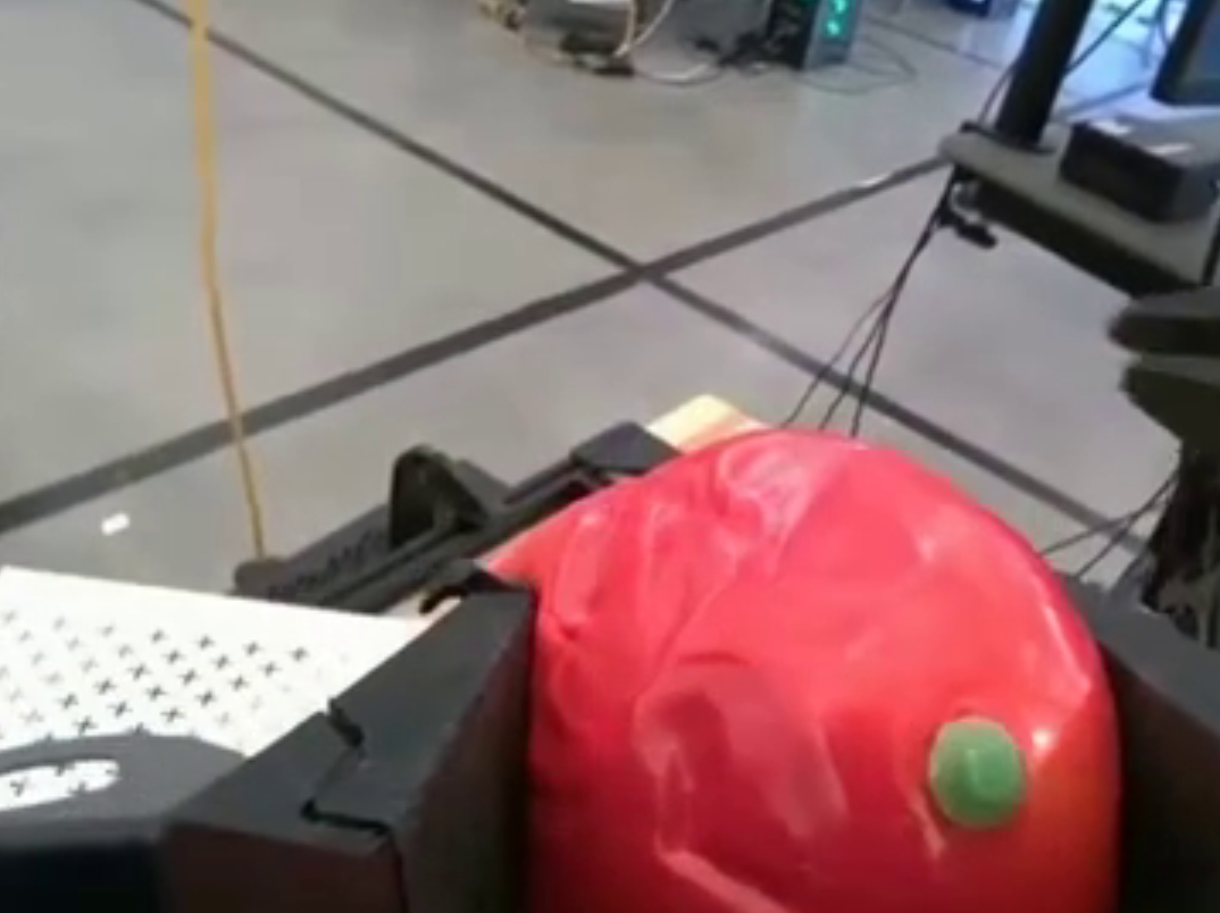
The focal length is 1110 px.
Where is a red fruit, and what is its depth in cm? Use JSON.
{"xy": [778, 700], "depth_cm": 7.7}
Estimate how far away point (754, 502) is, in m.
0.090
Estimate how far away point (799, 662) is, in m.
0.079
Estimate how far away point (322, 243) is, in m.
2.725
